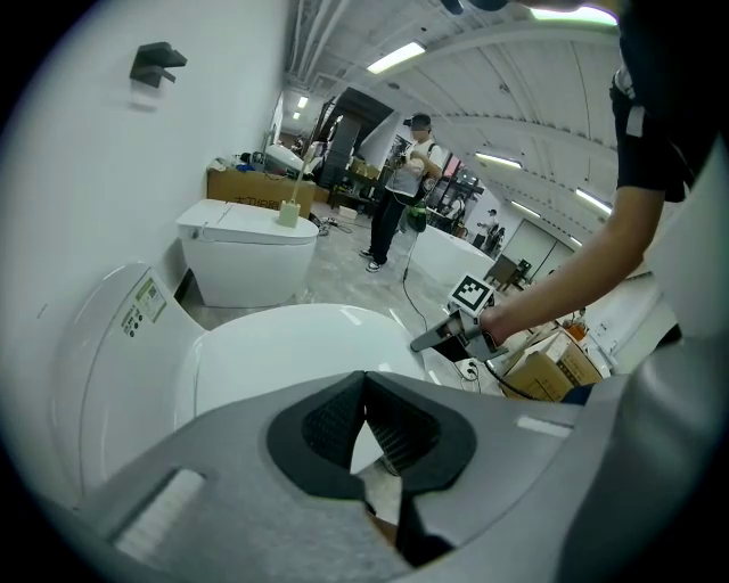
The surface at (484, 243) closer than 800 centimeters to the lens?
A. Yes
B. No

A

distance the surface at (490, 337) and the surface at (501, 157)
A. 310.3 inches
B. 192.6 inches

B

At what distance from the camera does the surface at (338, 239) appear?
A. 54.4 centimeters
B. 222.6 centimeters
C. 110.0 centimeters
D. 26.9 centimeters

B

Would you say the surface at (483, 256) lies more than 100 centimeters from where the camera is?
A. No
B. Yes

B

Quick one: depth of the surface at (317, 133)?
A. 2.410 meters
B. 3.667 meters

B

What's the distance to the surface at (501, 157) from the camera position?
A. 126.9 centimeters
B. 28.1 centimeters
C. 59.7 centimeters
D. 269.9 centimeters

D

